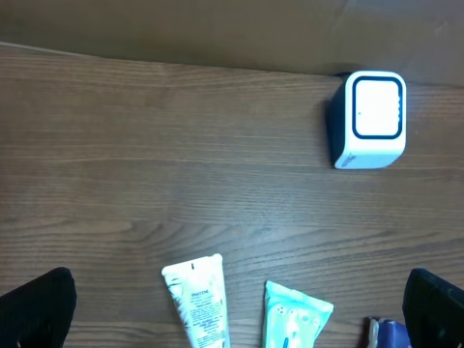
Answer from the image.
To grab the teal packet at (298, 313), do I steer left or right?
right
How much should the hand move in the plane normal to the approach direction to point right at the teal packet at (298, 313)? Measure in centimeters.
right: 8.0 centimeters / down: 25.3 centimeters
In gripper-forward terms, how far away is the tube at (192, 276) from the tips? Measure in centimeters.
about 21.9 centimeters
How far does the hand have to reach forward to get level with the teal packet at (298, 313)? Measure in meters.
about 0.202 meters
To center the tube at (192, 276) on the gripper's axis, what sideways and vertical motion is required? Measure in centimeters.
left: 5.0 centimeters / down: 20.9 centimeters
